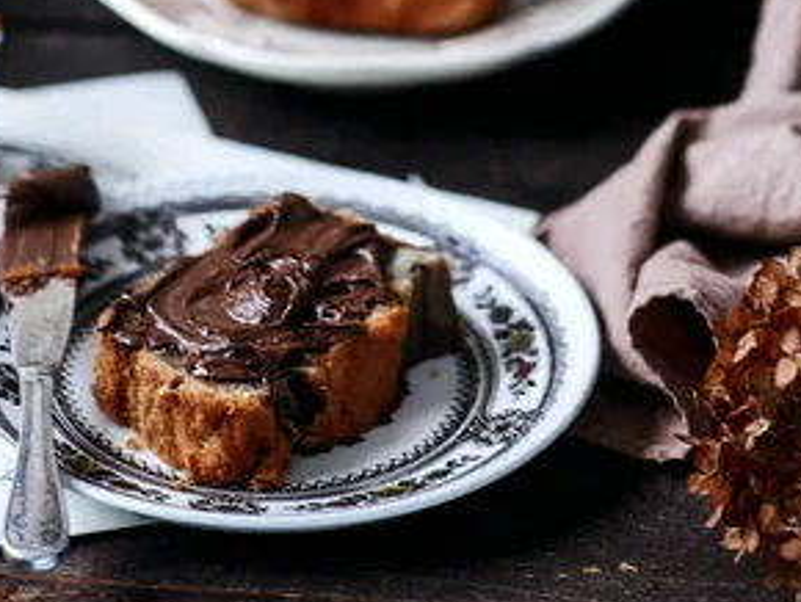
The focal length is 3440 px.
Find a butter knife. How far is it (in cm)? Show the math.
Location: (37, 426)
Endpoints: (34, 570), (48, 280)
Size in the image = sqrt((48 - 34)^2 + (570 - 280)^2) = 290 px
Physical size ≈ 7.5 cm
Depth = focal length * physical size / size in the image = 3440 * 7.5 / 290 = 89.0 cm
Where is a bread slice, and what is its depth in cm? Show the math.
Location: (272, 343)
Endpoints: (103, 410), (446, 269)
Size in the image = sqrt((446 - 103)^2 + (410 - 269)^2) = 371 px
Physical size ≈ 9.9 cm
Depth = focal length * physical size / size in the image = 3440 * 9.9 / 371 = 91.8 cm
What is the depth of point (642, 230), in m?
0.99
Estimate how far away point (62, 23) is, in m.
1.13
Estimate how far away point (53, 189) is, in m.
0.98
